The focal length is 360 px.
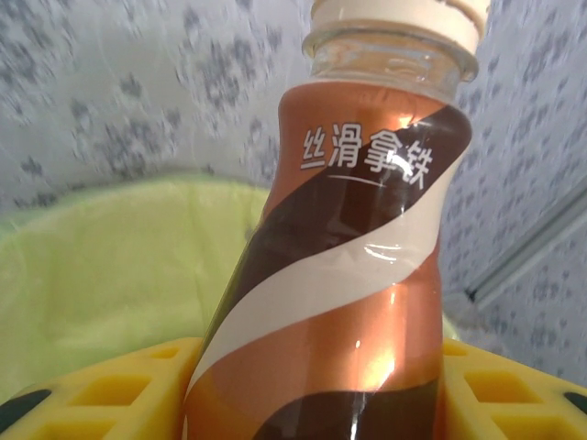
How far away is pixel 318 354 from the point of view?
57mm

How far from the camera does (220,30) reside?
8.50 inches

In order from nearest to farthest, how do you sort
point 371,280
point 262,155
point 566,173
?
point 371,280
point 262,155
point 566,173

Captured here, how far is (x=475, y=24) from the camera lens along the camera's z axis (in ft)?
0.222

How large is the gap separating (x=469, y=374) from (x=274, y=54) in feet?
0.739

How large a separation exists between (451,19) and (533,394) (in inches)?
2.65

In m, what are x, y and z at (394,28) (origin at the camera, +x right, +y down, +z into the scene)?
(0.017, -0.035, 0.064)

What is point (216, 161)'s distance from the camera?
285 millimetres

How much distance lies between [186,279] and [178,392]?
0.203 meters

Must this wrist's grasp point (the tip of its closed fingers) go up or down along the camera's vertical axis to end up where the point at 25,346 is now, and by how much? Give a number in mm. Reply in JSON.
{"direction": "down", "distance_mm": 26}

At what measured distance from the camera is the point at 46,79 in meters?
0.201

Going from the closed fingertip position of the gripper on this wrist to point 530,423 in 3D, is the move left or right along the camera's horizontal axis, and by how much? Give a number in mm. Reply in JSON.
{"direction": "right", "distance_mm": 35}

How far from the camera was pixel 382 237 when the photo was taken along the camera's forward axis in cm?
6.3

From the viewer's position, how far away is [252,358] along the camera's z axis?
60 millimetres

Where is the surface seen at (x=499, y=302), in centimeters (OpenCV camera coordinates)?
(40.9, 16.7, 72.5)

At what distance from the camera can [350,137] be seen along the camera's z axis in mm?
64

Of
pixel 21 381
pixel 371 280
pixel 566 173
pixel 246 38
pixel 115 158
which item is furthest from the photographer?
pixel 566 173

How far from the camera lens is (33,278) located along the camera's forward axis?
16.5cm

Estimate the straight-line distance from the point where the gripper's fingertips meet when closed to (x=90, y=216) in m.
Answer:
0.151

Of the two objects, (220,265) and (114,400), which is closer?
(114,400)

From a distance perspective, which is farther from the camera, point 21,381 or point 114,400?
point 21,381

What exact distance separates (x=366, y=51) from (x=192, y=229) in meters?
0.185

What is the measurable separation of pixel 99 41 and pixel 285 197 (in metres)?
0.192

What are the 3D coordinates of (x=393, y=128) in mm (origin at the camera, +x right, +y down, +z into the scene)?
(17, -16, 63)

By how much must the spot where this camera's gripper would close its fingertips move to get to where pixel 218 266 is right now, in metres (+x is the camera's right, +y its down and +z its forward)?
(-0.059, -0.002, 0.169)

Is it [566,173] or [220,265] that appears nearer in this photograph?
[220,265]

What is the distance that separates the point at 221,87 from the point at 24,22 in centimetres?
10.7
